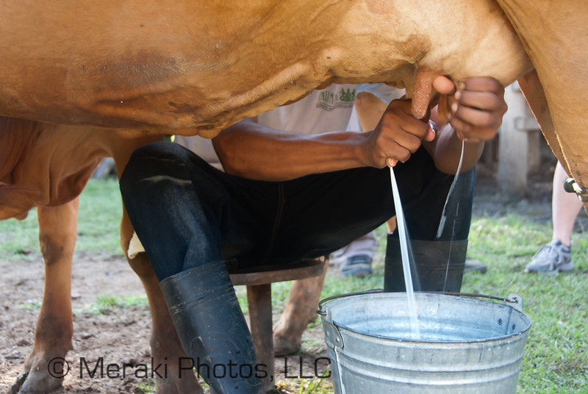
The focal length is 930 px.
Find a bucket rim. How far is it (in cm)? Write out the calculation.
Location: (418, 340)
Edge pixels: (317, 311), (531, 324)
Size in pixels = √((531 − 317)² + (324 − 311)²) = 214 px
Actual size ≈ 34.6 cm
Distance = focal length × actual size / size in pixels = 930 × 34.6 / 214 = 150.4 cm
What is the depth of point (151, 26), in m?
1.381
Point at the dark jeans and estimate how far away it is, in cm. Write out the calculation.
Location: (267, 210)
Edge pixels: (129, 213), (470, 204)
Size in pixels = √((470 − 129)² + (213 − 204)²) = 341 px
Actual size ≈ 66.9 cm
Distance = focal length × actual size / size in pixels = 930 × 66.9 / 341 = 182.5 cm
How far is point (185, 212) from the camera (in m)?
1.635
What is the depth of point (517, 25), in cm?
131.6
